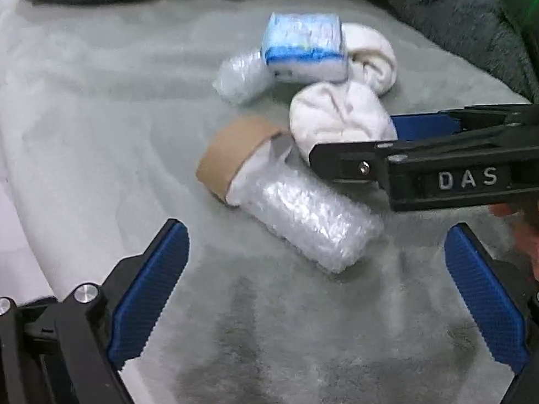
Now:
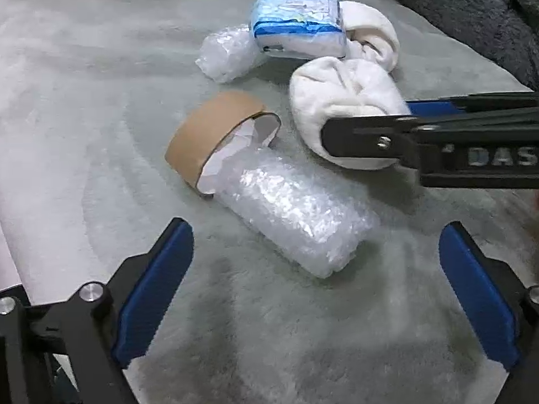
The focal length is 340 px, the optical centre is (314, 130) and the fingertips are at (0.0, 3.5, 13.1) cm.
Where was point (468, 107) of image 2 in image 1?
[461, 119]
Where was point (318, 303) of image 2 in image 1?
[333, 296]
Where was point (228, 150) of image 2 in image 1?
[250, 167]
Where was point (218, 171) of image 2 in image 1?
[243, 185]
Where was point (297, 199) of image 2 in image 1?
[314, 206]
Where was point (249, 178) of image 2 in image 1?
[271, 190]
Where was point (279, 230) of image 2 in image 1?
[298, 233]
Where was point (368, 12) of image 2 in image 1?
[367, 35]
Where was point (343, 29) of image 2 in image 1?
[345, 53]
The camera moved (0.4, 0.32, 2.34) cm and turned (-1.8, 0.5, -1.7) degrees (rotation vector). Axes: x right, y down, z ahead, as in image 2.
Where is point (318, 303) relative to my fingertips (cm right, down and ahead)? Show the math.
In image 1: (333, 296)
Lens distortion: large, but it mostly cancels out here
Without the rotation = (333, 296) rotated by (1.8, -0.5, 1.7) degrees = (325, 283)
Shift in y = 283 - 303 = -20 px
Pixels from centre = 283 - 130 = 153 px
Depth = (focal length * move down - pixels from centre * move ahead) / shift = (340 * 0.32 - 153 * 2.34) / (-20) = (108.8 - 358.02) / (-20) = -249.22 / (-20) = 12.5 cm
Right of the camera: about 0.2 cm
Down from the camera: about 7.1 cm
From the fingertips = (right, down, depth) - fingertips = (0.2, 7.1, 12.5) - (0.0, 3.5, 13.1) = (0.2, 3.6, -0.6) cm
If I closed now, would that point be between the fingertips? no
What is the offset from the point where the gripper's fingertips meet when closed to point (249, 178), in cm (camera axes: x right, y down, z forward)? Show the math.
In image 1: (271, 190)
Lens distortion: small
Without the rotation = (271, 190) rotated by (1.8, -0.5, 1.7) degrees = (267, 178)
Shift in x = 267 - 249 = 18 px
Pixels from centre = 267 - 314 = -47 px
Depth = (focal length * move right - pixels from centre * move ahead) / shift = (340 * 0.4 - (-47) * 2.34) / 18 = (136 - (-109.98)) / 18 = 245.98 / 18 = 13.7 cm
Right of the camera = (x - centre x) * depth / focal length = (249 - 314) * 13.7 / 340 = -2.6 cm
Down from the camera = (y - centre y) * depth / focal length = (178 - 130) * 13.7 / 340 = 1.9 cm
From the fingertips = (right, down, depth) - fingertips = (-2.6, 1.9, 13.7) - (0.0, 3.5, 13.1) = (-2.6, -1.6, 0.6) cm
If I closed now, would that point be between the fingertips? maybe
